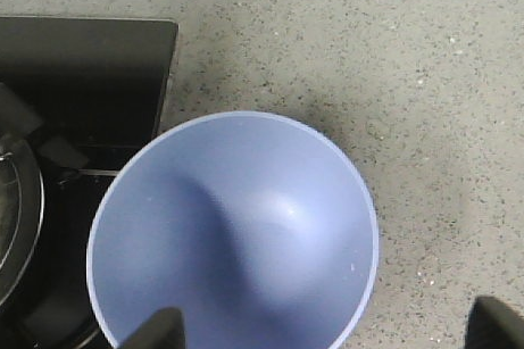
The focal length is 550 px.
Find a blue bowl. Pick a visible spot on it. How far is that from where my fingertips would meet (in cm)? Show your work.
Where the fingertips would meet: pixel (331, 342), depth ~ 11.7 cm
Blue bowl: pixel (239, 221), depth ~ 34.9 cm
Ahead = object depth - fingertip depth = 34.9 - 11.7 = 23.2 cm
Right of the fingertips ~ -5.7 cm
Down from the fingertips ~ -1.3 cm
Distance = sqrt(ahead**2 + right**2 + down**2) = sqrt(23.2**2 + (-5.7)**2 + (-1.3)**2) = 23.9 cm
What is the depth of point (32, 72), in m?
0.406
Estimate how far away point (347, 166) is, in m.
0.290
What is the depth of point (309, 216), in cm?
34.4
